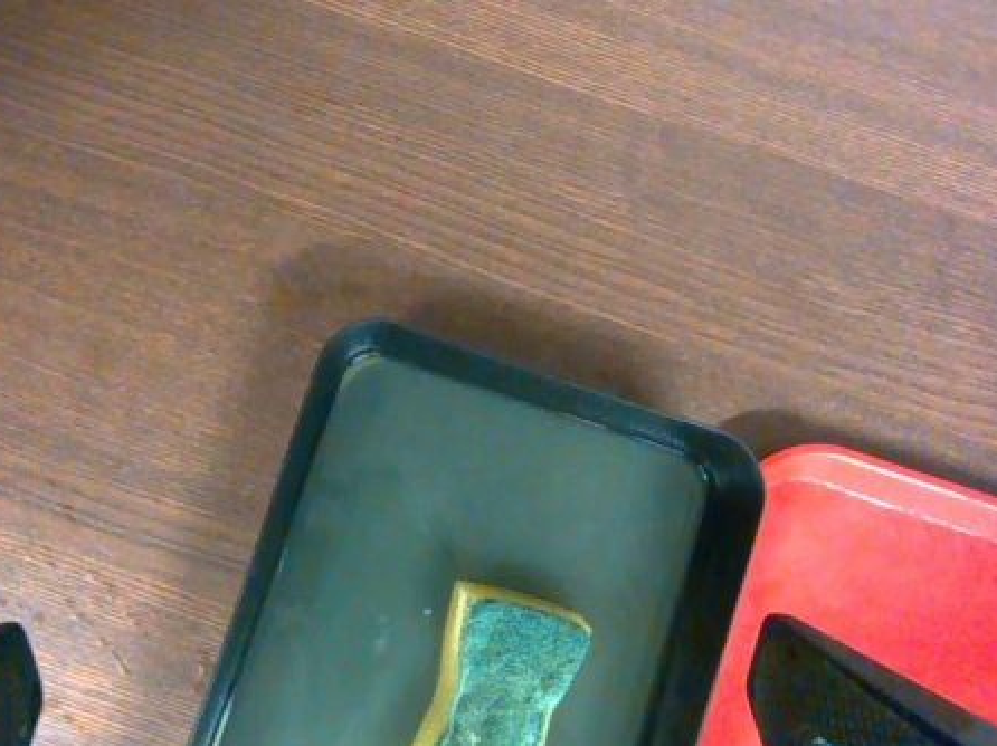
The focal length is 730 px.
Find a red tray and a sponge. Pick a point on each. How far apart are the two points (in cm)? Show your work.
Red tray: at (942, 577), depth ≈ 33.0 cm
Sponge: at (515, 639), depth ≈ 29.3 cm
Offset across the image ≈ 20.3 cm
Depth offset = 33.0 - 29.3 = 3.7 cm
Total distance = sqrt(offset across the image^2 + depth offset^2) = sqrt(20.3^2 + 3.7^2) = 20.6 cm
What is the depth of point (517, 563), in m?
0.32
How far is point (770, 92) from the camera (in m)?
0.36
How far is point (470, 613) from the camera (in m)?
0.29
